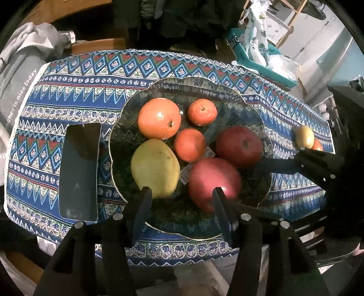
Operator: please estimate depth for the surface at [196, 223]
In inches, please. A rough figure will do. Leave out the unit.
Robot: 7
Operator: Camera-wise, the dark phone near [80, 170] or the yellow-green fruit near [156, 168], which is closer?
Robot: yellow-green fruit
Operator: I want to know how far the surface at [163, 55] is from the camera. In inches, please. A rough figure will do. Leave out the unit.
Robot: 10
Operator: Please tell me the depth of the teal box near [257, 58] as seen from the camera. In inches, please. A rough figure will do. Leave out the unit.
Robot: 16
